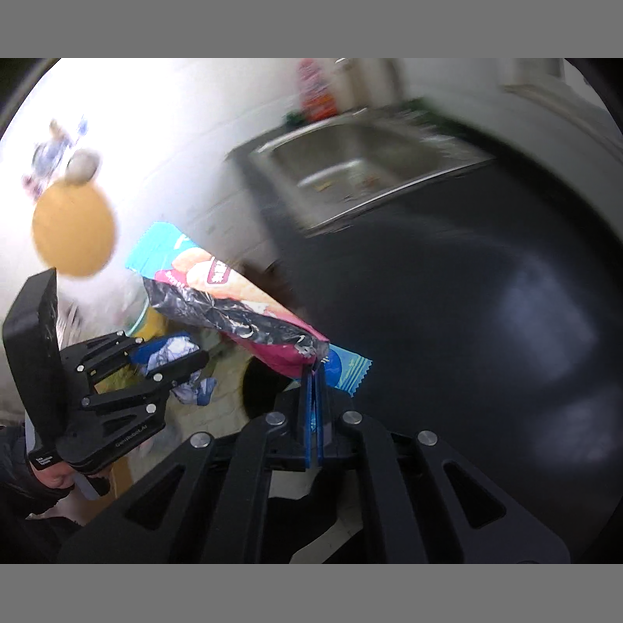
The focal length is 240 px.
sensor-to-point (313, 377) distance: 4.2 inches.
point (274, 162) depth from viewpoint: 18.8 inches.
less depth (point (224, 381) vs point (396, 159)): Point (396, 159).
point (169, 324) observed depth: 36.7 inches.
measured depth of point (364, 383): 8.1 inches.
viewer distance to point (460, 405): 6.6 inches.
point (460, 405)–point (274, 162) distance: 22.7 inches.
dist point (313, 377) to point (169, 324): 41.2 inches.
